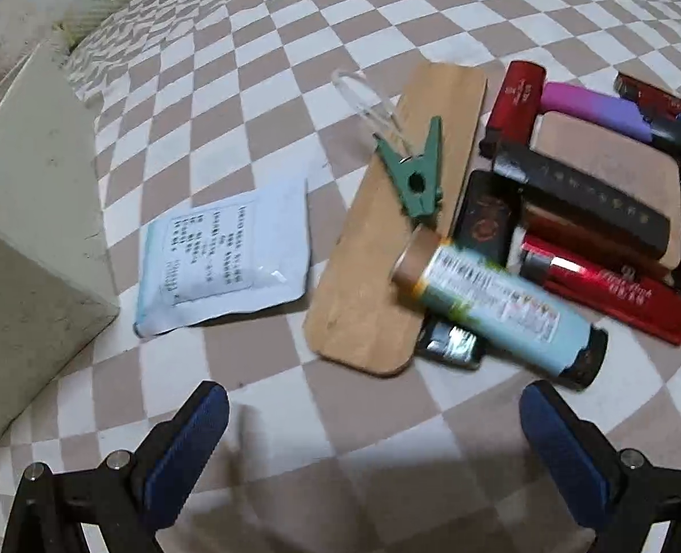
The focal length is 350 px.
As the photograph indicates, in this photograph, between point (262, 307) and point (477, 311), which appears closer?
point (477, 311)

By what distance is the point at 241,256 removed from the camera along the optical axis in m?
0.142

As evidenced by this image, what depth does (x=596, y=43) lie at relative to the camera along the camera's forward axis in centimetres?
15.4

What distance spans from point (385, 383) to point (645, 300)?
10.1cm

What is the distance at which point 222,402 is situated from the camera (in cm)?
10.6

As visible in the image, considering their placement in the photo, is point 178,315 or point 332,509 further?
point 178,315

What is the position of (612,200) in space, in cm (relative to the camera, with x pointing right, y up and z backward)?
(9.2, 2.7, -9.1)

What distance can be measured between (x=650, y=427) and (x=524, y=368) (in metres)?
0.060

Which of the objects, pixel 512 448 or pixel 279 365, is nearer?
pixel 512 448

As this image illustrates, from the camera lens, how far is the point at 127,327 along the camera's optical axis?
0.523 feet

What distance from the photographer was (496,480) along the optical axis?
9.3 cm

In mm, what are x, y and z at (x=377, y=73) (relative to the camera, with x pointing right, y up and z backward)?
(19, 120, -181)

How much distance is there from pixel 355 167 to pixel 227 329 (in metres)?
0.092

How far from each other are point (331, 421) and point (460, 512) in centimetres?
5.5

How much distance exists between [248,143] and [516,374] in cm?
17.5

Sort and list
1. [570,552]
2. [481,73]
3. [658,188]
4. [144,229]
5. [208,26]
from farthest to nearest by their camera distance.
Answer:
[208,26]
[144,229]
[481,73]
[658,188]
[570,552]

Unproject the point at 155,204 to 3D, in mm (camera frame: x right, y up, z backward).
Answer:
(-111, 43, -187)

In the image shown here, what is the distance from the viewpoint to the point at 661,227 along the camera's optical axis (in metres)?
0.083

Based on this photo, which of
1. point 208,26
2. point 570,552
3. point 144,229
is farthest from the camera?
point 208,26

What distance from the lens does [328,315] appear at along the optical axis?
4.95 inches

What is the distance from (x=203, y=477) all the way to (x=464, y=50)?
0.262m

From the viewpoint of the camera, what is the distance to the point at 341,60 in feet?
0.639

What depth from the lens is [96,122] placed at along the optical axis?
10.43 inches
